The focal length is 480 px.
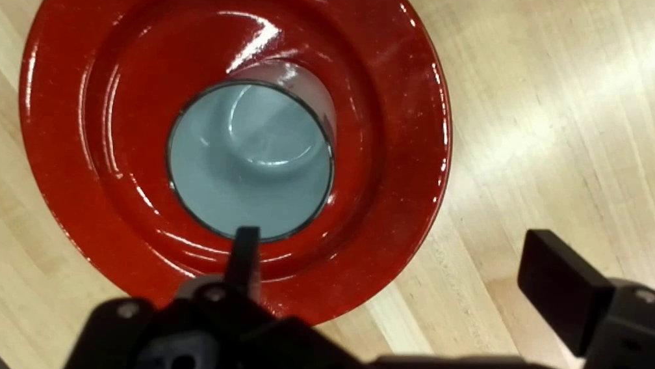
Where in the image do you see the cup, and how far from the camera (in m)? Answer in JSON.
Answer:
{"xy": [251, 168], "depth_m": 0.291}

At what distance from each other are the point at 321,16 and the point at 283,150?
81mm

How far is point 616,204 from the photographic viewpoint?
11.65 inches

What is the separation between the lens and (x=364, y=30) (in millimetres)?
258

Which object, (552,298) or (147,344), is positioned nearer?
(147,344)

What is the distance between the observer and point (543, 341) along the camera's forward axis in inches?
13.24

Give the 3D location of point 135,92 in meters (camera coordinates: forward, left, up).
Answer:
(0.290, 0.119, 0.057)

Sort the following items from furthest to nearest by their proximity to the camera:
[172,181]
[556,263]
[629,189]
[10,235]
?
[10,235] > [629,189] > [172,181] > [556,263]

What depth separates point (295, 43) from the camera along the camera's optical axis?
0.898ft

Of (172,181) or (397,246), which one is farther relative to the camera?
(397,246)

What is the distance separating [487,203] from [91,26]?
0.844ft

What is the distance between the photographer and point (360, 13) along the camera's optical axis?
0.833ft

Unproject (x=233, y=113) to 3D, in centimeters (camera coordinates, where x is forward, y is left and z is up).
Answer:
(28.6, 5.7, 4.3)

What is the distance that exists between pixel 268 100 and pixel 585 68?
0.584ft

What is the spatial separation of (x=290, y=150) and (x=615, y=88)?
18.6 centimetres

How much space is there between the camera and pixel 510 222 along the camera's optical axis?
1.007 ft

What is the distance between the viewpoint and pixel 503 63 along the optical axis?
27.3 cm

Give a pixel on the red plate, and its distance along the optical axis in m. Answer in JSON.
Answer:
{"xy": [63, 90], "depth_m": 0.280}

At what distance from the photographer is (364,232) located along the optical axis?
0.987 feet
